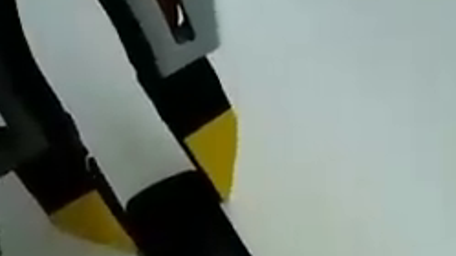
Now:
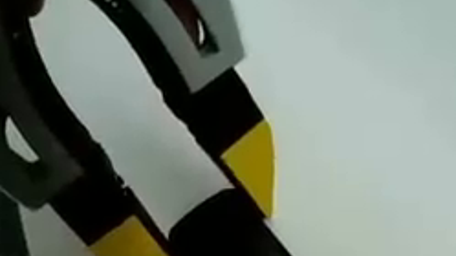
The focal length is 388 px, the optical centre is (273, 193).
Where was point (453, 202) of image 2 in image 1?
[411, 207]
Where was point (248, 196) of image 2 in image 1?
[207, 179]
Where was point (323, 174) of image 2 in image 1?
[284, 165]
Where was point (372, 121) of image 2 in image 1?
[341, 119]
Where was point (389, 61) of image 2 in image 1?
[366, 62]
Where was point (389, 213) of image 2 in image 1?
[345, 210]
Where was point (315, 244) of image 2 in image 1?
[268, 232]
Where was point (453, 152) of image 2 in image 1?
[417, 159]
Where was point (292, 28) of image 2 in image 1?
[275, 19]
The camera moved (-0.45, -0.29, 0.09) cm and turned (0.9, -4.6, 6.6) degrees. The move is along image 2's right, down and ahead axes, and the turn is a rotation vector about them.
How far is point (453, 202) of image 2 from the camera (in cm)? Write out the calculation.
Match in image 1: (411, 207)
Lens distortion: too large to triangulate
Depth ≈ 15.5 cm
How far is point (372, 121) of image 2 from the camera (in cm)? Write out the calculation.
Match in image 1: (341, 119)
Lens distortion: small
Without the rotation = (341, 119) rotated by (-0.9, 4.6, -6.6) degrees = (364, 115)
Shift in x = 364 - 372 = -8 px, too small to triangulate
Depth ≈ 18.1 cm
